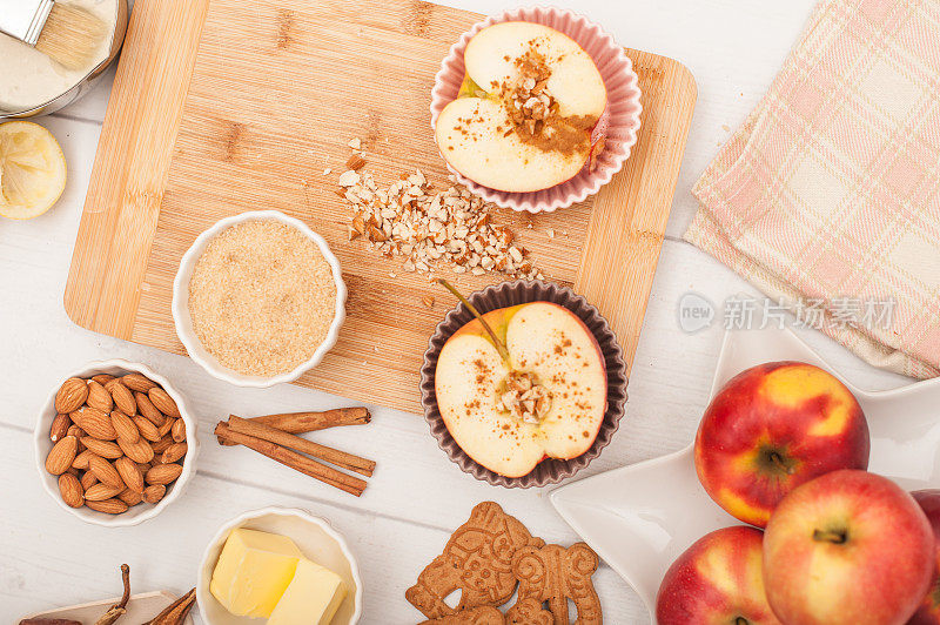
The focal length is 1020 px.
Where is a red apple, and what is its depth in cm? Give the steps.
Position in the image: (777, 436)
Opposite edges: (699, 479), (852, 395)
Span in the image = sqrt((852 - 699)^2 + (479 - 395)^2) = 175 px
Actual span ≈ 7.4 cm
Distance = focal length * actual span / span in the image = 1020 * 7.4 / 175 = 43.1 cm
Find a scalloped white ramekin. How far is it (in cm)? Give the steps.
Position in the image: (188, 323)
Opposite edges: (176, 326), (341, 274)
Span in the image = sqrt((341 - 176)^2 + (326 - 274)^2) = 173 px
Actual span ≈ 8.0 cm
Distance = focal length * actual span / span in the image = 1020 * 8.0 / 173 = 47.2 cm
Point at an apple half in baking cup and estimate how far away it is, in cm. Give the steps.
Position in the image: (539, 363)
Opposite edges: (447, 427), (599, 348)
Span in the image = sqrt((599 - 447)^2 + (427 - 348)^2) = 171 px
Actual span ≈ 7.5 cm
Distance = focal length * actual span / span in the image = 1020 * 7.5 / 171 = 44.7 cm
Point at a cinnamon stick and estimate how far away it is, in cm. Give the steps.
Position in the image: (294, 461)
Opposite edges: (215, 427), (364, 489)
Span in the image = sqrt((364 - 215)^2 + (489 - 427)^2) = 161 px
Actual span ≈ 7.9 cm
Distance = focal length * actual span / span in the image = 1020 * 7.9 / 161 = 50.0 cm
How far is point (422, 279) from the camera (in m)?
0.492
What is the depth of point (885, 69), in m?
0.483
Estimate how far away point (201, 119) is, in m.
0.494
